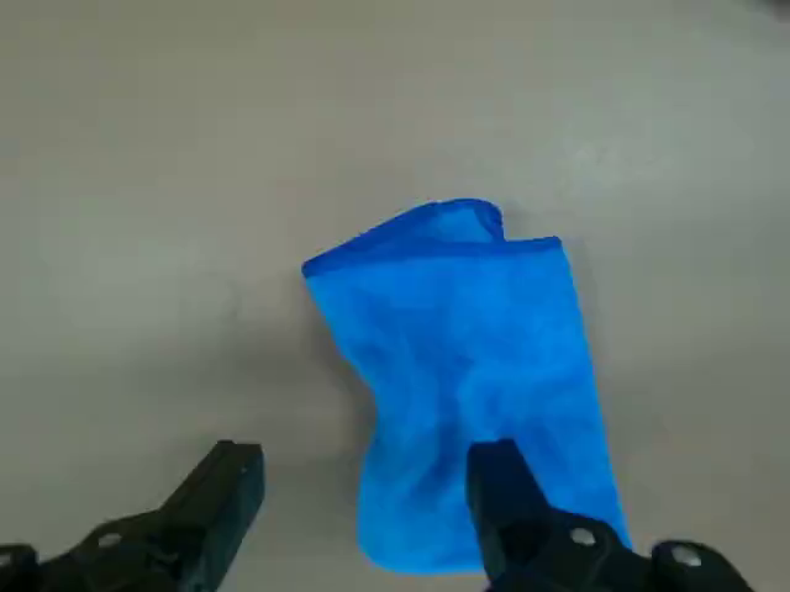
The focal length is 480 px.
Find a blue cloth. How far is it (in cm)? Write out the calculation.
Position in the image: (457, 320)
Opposite edges: (376, 404), (589, 360)
Span in pixels = √((589 - 376)² + (404 - 360)²) = 217 px
Real span ≈ 8.9 cm
Depth = focal length · real span / span in pixels = 480 · 8.9 / 217 = 19.7 cm
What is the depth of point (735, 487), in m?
0.223
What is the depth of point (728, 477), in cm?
22.2
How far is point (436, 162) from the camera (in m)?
0.219
